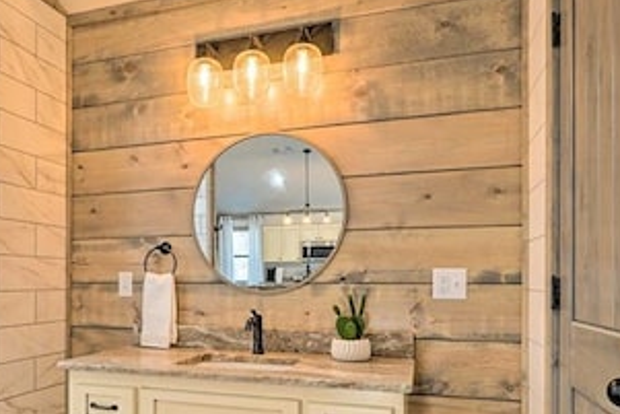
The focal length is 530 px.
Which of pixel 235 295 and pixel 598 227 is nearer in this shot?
pixel 598 227

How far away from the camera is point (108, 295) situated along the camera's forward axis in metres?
2.51

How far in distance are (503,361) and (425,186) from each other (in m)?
0.74

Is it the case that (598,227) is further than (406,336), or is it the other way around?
(406,336)

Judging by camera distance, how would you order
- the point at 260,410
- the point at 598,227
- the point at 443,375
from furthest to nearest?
the point at 443,375 > the point at 260,410 > the point at 598,227

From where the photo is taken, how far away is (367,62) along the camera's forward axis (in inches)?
93.2

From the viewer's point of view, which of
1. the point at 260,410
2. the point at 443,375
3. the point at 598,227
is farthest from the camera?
the point at 443,375

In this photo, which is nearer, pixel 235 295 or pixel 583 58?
pixel 583 58

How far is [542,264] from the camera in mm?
1758

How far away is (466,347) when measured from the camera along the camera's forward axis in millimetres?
2138

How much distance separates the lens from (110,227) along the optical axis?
2541mm

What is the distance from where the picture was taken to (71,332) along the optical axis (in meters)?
2.51

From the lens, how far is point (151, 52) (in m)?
2.59

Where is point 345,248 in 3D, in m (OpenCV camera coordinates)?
(0.13, 0.19, 2.29)

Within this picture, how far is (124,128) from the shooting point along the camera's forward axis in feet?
8.44

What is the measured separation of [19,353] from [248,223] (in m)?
1.18

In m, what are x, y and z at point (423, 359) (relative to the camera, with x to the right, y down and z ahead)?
(0.44, 0.63, 2.16)

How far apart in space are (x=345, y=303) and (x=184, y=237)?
0.81 meters

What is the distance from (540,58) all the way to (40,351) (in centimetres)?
232

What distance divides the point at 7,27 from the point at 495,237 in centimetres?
223

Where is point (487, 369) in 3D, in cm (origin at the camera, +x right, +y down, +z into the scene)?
(67, 64, 211)

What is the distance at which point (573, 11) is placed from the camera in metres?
1.62

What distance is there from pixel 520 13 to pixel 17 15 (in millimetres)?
2096
